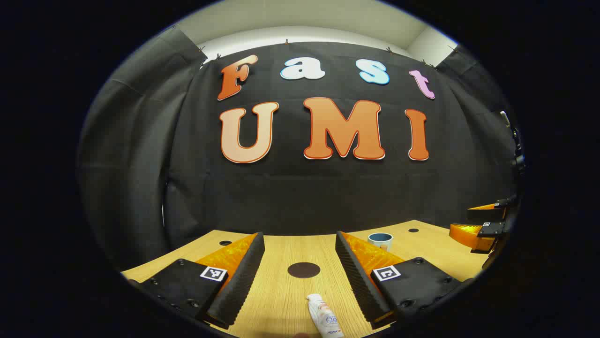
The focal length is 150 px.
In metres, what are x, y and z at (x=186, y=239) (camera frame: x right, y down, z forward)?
(-0.604, 0.412, 0.557)

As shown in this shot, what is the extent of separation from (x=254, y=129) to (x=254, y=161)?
0.611ft

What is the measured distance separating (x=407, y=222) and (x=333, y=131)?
0.684 metres

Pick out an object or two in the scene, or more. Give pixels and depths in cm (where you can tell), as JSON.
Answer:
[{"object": "white toothpaste tube", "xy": [324, 319]}, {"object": "dark round coaster", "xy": [303, 270], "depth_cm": 33.0}, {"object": "cup", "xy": [380, 240]}]

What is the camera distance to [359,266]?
7.5 centimetres

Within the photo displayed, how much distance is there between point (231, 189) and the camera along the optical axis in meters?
0.704

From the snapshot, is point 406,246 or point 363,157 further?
point 363,157

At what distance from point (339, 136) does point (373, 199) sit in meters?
0.390

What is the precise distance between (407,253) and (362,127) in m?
0.642

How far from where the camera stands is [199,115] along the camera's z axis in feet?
2.282

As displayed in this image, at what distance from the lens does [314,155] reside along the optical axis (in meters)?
0.673

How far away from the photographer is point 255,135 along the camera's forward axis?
27.37 inches

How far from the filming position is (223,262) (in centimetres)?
7.8

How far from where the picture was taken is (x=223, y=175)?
2.314 feet

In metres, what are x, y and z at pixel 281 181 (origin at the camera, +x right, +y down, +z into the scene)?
(-0.081, 0.049, 0.696)

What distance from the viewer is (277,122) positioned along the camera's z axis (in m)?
0.689
